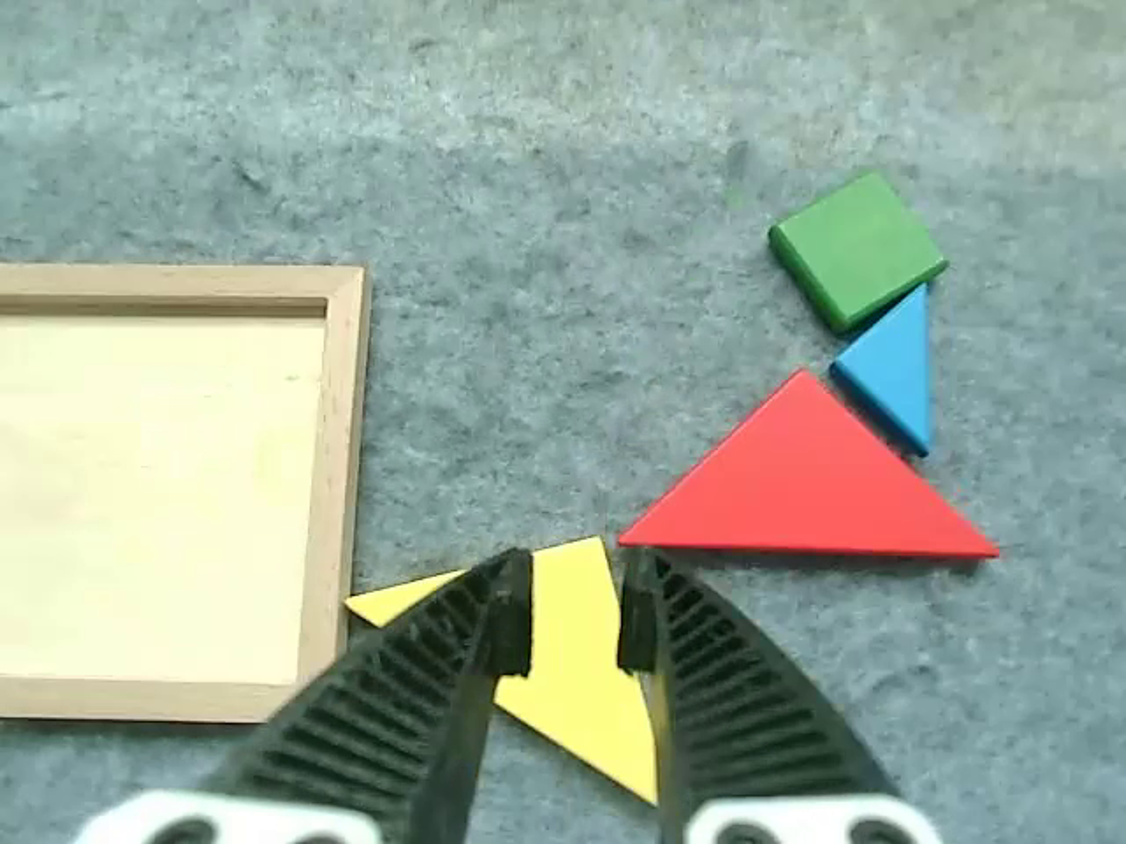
- Image-space vertical direction needed to move the small blue triangle at x=885, y=368 onto the yellow triangle at x=576, y=698: up or down?
- down
- In this photo, with respect to the red triangle at x=799, y=479, does the yellow triangle at x=576, y=698 appear left or right?
- left
- In this photo, with respect to the small blue triangle at x=885, y=368, does the yellow triangle at x=576, y=698 appear left or right?
- left
- What displacement of the green square at x=857, y=250, in camera-frame left/right, up/down and forward/back, would make it coincide with the small blue triangle at x=885, y=368?
- right: 0.004 meters / down: 0.033 meters / back: 0.009 meters
